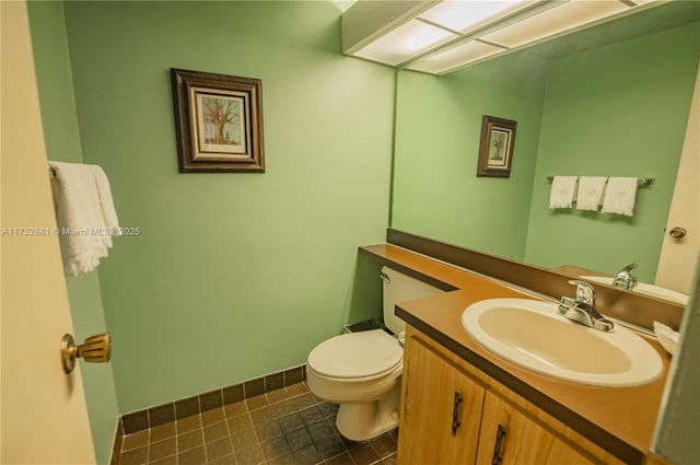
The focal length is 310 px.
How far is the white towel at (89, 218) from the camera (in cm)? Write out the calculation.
Edge pixels: (72, 162), (89, 272)
True size ~ 32.5 cm
Size in the image = sqrt((89 - 72)**2 + (272 - 162)**2) = 111 px
Depth = focal length * true size / size in the image = 310 * 32.5 / 111 = 90.8 cm
